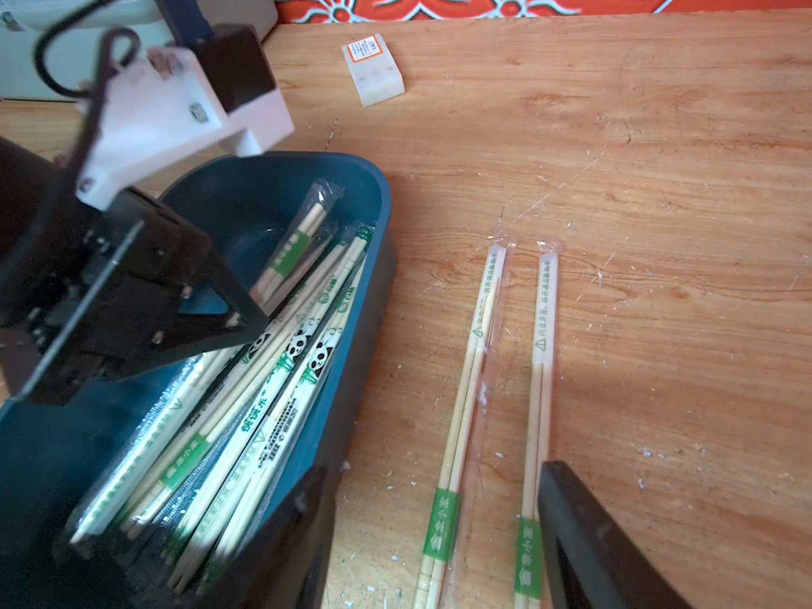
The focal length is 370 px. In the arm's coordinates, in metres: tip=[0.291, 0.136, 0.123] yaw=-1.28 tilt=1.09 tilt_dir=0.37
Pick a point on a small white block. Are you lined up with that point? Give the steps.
Small white block: pixel (368, 59)
Going straight down, the gripper lands at: (467, 519)
Gap right in the picture: about -0.092 m
Gap up in the picture: about 0.397 m
Picture right, in the arm's axes = (cos(yaw), sin(yaw)) = (cos(-1.28), sin(-1.28)) = (0.287, -0.958)
Picture up, in the arm's axes = (-sin(yaw), cos(yaw)) = (0.958, 0.287)
Move = gap right * picture right + gap up * picture up = -0.092 * (0.287, -0.958) + 0.397 * (0.958, 0.287) = (0.354, 0.202) m
New position = tip + move = (0.291, 0.136) + (0.354, 0.202) = (0.645, 0.338) m
Distance to move = sqrt(0.354^2 + 0.202^2) = 0.408 m
Lined up (within 0.02 m)? 0.408 >= 0.02, so no
